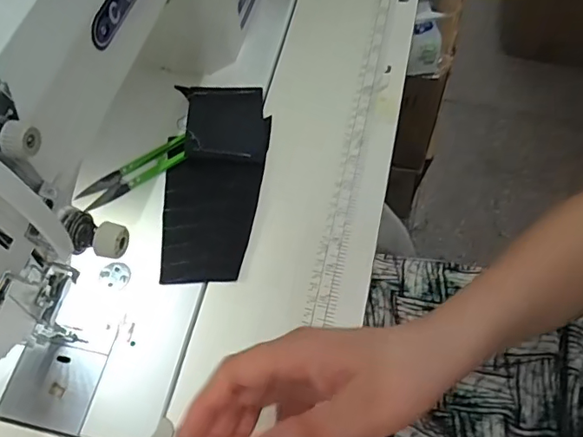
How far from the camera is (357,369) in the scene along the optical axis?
0.265 m

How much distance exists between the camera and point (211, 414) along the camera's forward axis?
283mm

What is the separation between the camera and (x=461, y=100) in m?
1.285

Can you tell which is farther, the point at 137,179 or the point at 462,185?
the point at 462,185

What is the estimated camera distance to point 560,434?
435mm

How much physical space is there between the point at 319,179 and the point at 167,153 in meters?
0.132

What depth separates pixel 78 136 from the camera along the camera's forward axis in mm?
288

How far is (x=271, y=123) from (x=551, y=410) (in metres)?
0.343

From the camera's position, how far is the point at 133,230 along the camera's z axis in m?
0.425

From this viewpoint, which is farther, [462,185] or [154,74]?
[462,185]

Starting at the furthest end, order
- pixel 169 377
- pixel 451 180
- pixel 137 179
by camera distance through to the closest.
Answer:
pixel 451 180 > pixel 137 179 > pixel 169 377

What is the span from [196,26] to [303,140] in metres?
0.132

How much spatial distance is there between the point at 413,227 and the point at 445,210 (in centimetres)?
8.1

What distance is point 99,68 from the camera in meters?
0.286

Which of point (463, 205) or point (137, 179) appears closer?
point (137, 179)

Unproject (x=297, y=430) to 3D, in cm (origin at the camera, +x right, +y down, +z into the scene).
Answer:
(0.3, 10.1, 25.0)

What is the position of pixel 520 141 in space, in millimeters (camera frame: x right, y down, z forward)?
(506, -169, 1160)

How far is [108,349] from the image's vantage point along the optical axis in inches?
15.00

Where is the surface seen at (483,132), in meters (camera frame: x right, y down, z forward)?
(0.439, -0.197, 1.202)

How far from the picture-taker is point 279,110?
450 millimetres

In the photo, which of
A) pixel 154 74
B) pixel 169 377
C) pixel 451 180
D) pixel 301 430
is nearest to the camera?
pixel 301 430

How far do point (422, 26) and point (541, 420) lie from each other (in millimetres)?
470

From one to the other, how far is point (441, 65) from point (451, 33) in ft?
0.149
